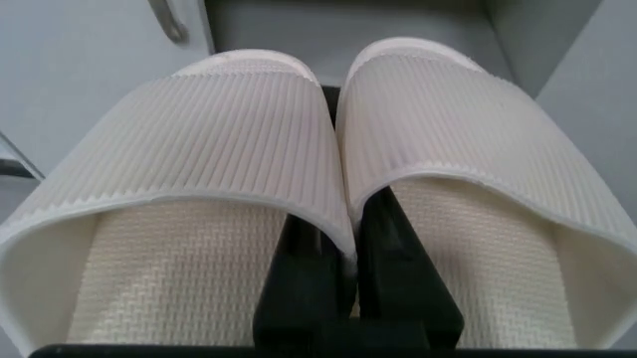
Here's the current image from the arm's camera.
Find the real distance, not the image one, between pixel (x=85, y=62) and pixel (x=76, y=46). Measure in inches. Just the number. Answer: 0.6
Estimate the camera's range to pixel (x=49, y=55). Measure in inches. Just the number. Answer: 12.1
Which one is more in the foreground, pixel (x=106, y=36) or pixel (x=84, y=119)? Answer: pixel (x=106, y=36)
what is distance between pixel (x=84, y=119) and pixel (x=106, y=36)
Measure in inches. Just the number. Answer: 5.1
